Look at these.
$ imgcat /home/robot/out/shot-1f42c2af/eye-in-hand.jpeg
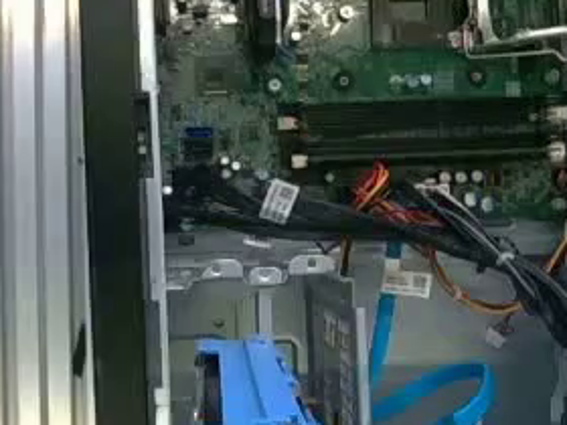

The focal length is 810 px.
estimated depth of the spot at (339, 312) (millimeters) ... 325
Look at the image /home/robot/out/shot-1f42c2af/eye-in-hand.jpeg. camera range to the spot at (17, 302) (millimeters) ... 454
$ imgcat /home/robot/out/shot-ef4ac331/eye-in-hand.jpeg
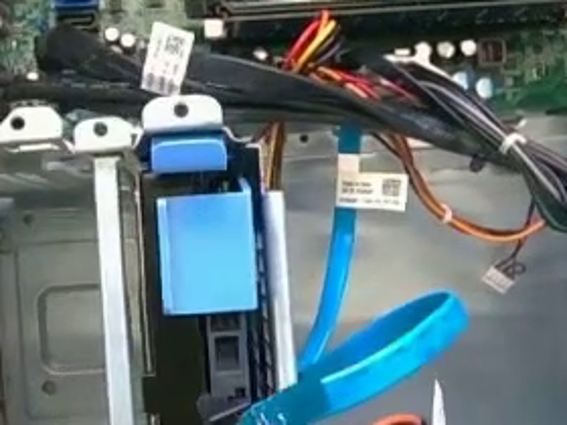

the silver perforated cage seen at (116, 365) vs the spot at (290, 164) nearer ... silver perforated cage seen at (116, 365)
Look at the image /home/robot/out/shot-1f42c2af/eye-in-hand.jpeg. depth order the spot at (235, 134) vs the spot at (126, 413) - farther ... spot at (235, 134)
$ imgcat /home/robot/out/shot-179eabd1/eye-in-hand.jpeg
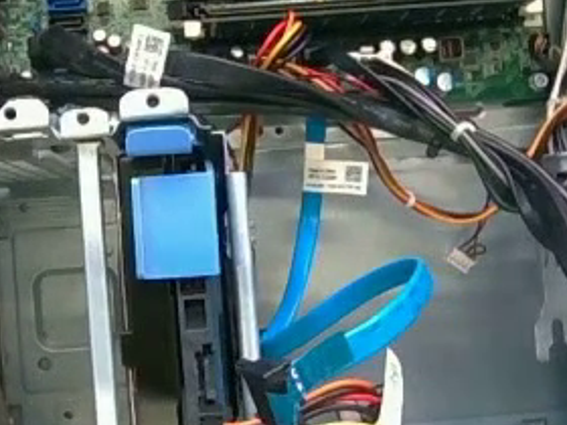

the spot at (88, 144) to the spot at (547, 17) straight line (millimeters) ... 239
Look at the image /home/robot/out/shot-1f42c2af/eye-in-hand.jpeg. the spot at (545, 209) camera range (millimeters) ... 466
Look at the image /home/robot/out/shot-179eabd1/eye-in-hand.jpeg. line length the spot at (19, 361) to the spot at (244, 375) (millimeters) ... 178
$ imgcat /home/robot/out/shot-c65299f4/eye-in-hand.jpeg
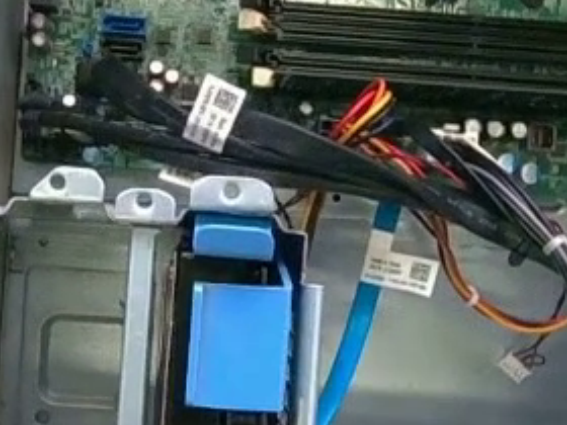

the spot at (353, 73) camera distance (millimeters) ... 301
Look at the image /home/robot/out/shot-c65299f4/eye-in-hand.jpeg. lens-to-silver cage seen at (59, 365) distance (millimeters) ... 314
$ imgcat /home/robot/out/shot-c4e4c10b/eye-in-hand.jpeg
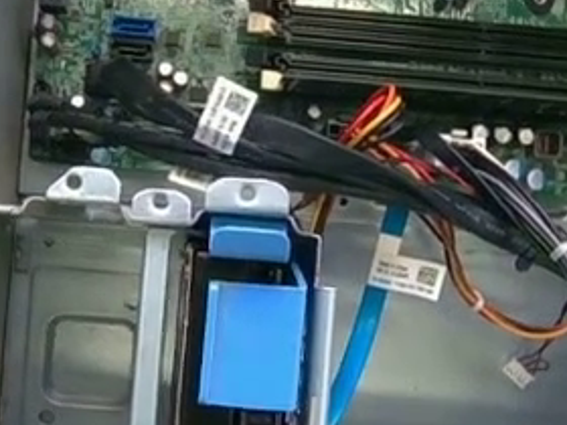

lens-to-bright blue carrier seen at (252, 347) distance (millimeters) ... 169
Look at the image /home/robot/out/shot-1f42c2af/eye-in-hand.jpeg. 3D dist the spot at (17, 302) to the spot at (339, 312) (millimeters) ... 218
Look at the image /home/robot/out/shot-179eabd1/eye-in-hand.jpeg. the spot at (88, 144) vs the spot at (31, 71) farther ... spot at (31, 71)
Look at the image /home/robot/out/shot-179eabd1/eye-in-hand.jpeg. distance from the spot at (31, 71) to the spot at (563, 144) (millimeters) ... 222
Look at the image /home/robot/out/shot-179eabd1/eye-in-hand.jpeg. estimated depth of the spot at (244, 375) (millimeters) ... 206
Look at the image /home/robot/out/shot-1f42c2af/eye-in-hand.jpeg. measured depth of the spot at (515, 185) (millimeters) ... 463
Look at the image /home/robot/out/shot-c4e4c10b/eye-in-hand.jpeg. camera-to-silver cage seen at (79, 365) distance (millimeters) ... 315
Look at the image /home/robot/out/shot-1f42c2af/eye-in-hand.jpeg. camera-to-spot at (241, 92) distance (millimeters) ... 447
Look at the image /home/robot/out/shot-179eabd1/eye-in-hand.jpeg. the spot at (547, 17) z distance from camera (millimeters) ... 362
